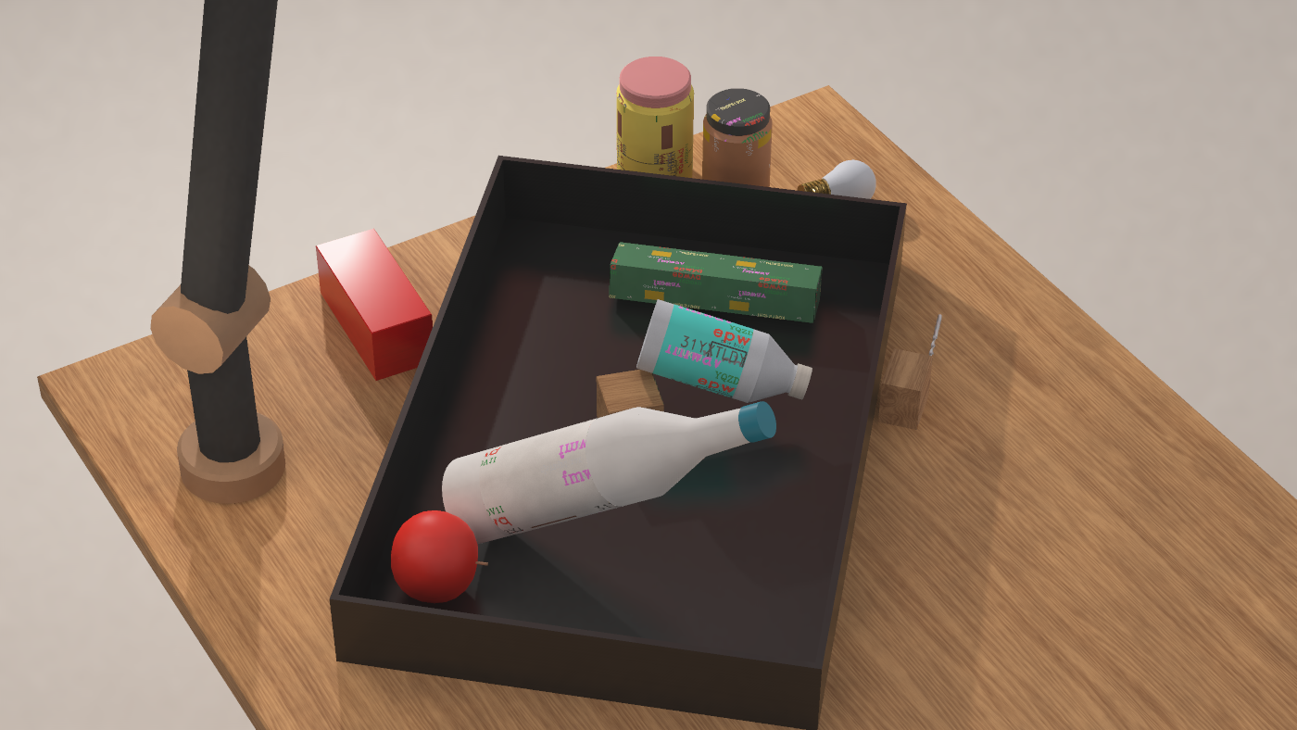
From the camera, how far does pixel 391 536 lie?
2.234m

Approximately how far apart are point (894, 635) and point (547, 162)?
0.631 metres

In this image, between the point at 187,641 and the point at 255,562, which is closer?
the point at 255,562

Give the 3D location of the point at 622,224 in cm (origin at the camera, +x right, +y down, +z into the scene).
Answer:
(-2.6, -13.8, 254.2)

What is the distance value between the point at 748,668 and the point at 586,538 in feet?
0.815

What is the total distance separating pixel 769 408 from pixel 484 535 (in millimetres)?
286

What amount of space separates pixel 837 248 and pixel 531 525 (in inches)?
19.94

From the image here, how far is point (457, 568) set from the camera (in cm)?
213.3

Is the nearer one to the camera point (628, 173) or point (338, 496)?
point (338, 496)

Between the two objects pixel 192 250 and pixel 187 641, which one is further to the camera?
pixel 187 641

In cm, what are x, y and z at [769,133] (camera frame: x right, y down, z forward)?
(11.8, -22.5, 252.0)

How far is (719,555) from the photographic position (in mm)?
2219

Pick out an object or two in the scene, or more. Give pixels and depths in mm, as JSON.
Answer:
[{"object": "bottle", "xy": [590, 467], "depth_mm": 2112}]

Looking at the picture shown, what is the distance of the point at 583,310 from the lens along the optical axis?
8.067 ft

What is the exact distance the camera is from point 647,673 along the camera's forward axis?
206.9 cm

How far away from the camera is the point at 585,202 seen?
2.532m

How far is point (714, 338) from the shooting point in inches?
89.75

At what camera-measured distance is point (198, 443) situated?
7.443 ft
